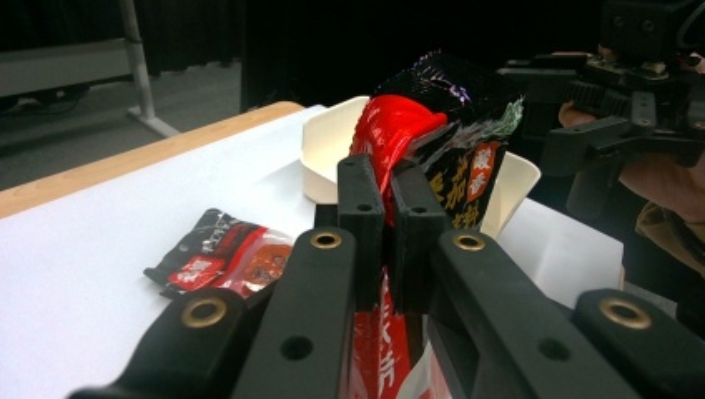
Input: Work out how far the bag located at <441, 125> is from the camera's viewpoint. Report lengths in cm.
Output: 12.4 cm.
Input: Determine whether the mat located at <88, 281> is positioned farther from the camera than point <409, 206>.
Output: Yes.
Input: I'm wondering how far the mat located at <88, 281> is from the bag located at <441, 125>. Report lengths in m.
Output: 0.317 m.
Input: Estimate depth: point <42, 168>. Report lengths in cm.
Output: 138.8 cm.
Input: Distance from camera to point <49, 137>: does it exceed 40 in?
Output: Yes.
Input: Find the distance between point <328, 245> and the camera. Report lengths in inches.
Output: 2.9 in.
